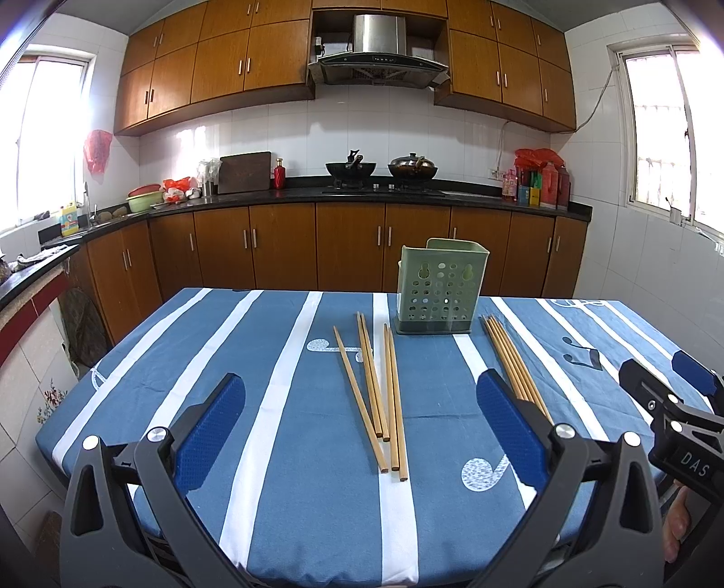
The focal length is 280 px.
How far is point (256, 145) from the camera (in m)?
1.744
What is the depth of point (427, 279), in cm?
39.6
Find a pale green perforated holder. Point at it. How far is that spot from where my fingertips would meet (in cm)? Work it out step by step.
Where the fingertips would meet: at (360, 366), depth ≈ 13.1 cm
Pale green perforated holder: at (437, 289), depth ≈ 40.5 cm
Ahead = object depth - fingertip depth = 40.5 - 13.1 = 27.4 cm
Right of the fingertips ≈ 11.4 cm
Down from the fingertips ≈ -4.1 cm
Distance = √(ahead² + right² + down²) = √(27.4² + 11.4² + (-4.1)²) = 30.0 cm
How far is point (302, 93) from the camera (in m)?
1.471
